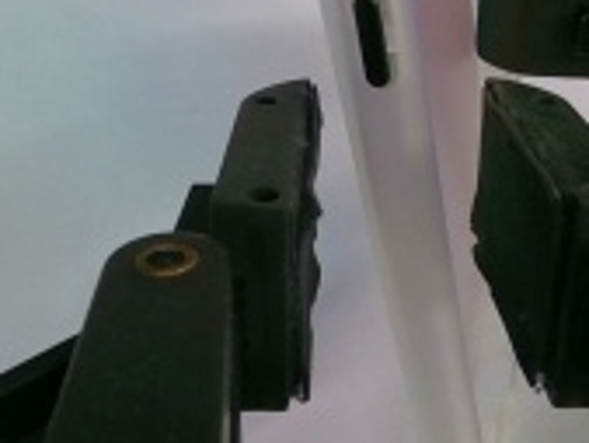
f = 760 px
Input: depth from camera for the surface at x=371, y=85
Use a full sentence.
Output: From the viewpoint of this photo, the surface at x=371, y=85 is 86mm away.
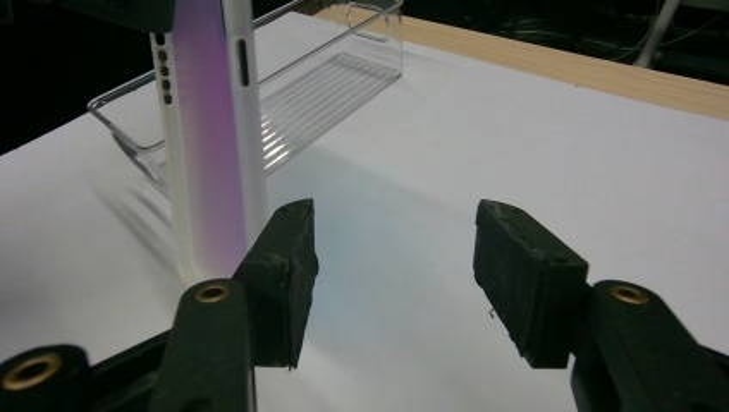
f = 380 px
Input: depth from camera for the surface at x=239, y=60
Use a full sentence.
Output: From the viewpoint of this photo, the surface at x=239, y=60 is 128mm away.
